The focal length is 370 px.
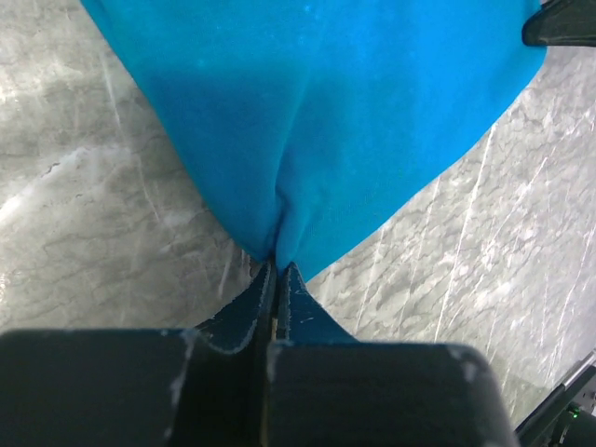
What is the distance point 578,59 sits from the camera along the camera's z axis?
27.2 centimetres

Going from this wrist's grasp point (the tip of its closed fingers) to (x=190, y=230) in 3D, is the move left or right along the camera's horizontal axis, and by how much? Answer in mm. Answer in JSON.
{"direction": "left", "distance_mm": 32}

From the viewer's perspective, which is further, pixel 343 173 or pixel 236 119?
pixel 343 173

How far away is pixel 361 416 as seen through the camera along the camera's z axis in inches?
1.15

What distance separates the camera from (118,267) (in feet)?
0.394

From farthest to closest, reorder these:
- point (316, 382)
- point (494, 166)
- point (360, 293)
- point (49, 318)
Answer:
1. point (494, 166)
2. point (360, 293)
3. point (49, 318)
4. point (316, 382)

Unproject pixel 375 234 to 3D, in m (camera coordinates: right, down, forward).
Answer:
(0.040, 0.004, 0.186)

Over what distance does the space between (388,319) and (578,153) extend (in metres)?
0.242

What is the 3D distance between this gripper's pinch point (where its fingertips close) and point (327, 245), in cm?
2.5

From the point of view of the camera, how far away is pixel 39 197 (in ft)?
0.341

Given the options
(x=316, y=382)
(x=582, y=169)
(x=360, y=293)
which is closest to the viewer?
(x=316, y=382)

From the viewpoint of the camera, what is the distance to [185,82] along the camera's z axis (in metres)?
0.117

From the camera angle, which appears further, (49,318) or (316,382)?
(49,318)

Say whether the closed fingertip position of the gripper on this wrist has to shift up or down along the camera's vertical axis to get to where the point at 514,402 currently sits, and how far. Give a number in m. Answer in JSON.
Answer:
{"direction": "down", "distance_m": 0.149}

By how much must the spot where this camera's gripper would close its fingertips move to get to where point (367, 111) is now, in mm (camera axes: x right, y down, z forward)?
(37, -68, 10)

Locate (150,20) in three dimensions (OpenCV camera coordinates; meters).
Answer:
(-0.044, -0.061, 0.108)

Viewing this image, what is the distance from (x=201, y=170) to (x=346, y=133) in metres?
0.065

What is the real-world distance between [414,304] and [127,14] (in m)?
0.197

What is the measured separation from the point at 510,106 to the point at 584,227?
7.79 inches

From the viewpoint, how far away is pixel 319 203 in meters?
0.154

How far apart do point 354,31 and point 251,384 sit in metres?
0.141

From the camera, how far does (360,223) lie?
17.2 cm

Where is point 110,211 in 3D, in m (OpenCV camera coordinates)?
(-0.059, -0.004, 0.115)

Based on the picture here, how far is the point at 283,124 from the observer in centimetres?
13.7

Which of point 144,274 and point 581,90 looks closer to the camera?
point 144,274

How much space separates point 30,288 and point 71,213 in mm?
25

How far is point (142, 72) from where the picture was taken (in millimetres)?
111
